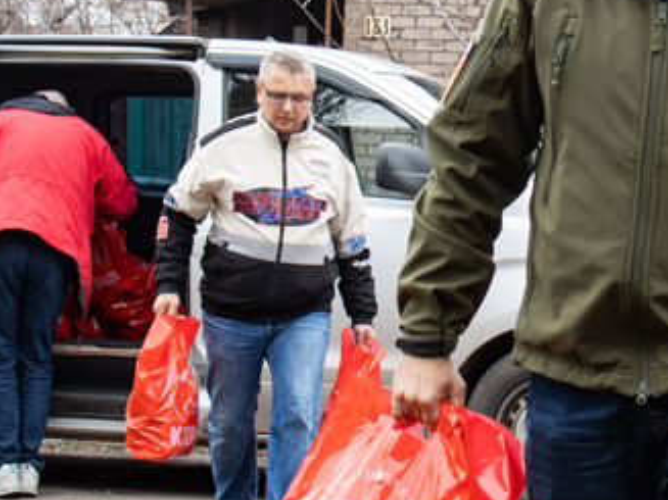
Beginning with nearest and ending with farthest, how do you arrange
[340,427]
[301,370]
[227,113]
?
1. [340,427]
2. [301,370]
3. [227,113]

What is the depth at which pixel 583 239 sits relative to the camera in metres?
2.52

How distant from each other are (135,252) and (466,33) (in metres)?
5.96

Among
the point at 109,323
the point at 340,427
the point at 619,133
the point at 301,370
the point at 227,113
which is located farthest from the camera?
the point at 109,323

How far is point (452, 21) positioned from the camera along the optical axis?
13.6 metres

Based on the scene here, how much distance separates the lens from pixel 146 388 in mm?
6140

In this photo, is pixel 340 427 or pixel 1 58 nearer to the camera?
pixel 340 427

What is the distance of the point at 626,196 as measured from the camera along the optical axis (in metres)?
2.48

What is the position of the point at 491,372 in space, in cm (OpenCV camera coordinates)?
(62, 48, 632)

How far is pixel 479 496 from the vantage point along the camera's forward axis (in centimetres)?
277

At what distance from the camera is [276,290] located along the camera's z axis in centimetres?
555

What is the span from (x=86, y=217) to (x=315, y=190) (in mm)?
1759

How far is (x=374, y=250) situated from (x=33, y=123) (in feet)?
5.25

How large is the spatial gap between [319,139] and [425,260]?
2922 mm

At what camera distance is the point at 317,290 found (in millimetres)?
5599

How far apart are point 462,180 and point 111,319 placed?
565 centimetres

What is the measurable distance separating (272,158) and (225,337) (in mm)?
650

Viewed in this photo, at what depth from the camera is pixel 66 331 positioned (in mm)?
7902

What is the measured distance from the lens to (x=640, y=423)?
2.56 metres

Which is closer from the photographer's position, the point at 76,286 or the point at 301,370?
the point at 301,370

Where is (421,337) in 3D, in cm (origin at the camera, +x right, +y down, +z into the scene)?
(15, 15, 278)

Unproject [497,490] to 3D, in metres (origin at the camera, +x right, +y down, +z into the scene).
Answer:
(0.29, 0.42, 2.79)

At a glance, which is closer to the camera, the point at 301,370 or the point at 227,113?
the point at 301,370
